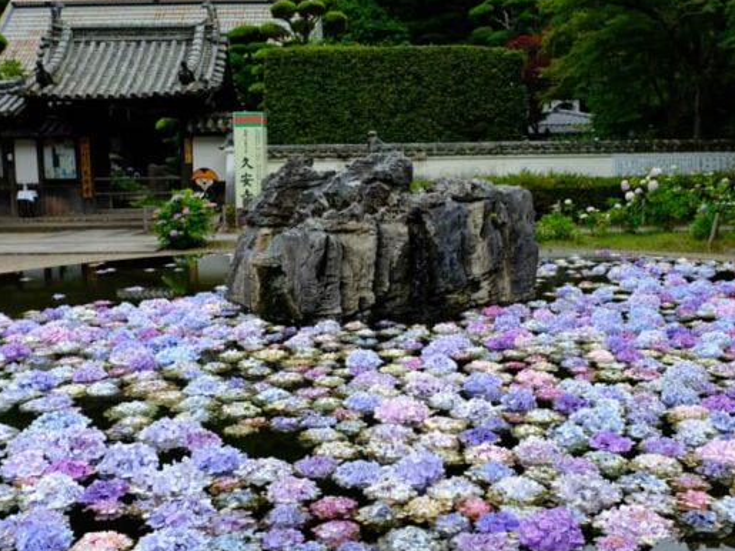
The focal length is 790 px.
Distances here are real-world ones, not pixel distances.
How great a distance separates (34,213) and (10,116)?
3.20m

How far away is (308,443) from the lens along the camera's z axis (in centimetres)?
595

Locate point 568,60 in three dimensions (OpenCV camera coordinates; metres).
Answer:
(6.35, -6.78, 24.82)

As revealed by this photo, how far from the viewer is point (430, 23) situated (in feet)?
134

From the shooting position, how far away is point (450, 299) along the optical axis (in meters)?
10.5

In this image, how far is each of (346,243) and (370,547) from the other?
6.09m

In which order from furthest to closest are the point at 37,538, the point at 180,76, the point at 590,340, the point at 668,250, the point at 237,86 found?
the point at 237,86, the point at 180,76, the point at 668,250, the point at 590,340, the point at 37,538

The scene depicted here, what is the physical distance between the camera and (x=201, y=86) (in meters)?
24.8

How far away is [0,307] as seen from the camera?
11439 mm

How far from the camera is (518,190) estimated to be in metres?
11.7

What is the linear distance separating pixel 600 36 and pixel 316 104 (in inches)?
363

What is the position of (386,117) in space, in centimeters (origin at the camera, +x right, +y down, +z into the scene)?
(63, -530, 2659)

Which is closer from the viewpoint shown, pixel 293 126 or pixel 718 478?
pixel 718 478

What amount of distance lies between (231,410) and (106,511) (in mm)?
1887

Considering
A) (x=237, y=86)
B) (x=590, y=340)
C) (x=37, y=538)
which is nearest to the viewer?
(x=37, y=538)

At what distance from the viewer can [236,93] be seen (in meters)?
28.1

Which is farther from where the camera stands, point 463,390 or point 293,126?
point 293,126

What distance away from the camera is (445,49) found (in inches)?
1042

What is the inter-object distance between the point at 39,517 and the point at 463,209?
23.8ft

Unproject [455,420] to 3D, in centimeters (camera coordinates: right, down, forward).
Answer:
(71, 115, 632)

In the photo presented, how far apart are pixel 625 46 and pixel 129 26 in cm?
1675

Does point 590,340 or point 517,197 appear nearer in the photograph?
point 590,340

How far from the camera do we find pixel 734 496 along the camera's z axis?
4.92 meters
